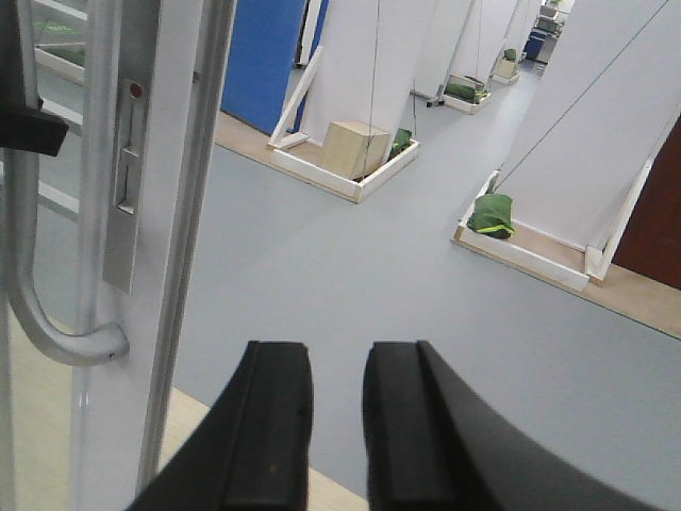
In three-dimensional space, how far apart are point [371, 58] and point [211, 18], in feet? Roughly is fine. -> 9 feet.
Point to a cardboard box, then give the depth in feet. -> [356, 147], 9 feet
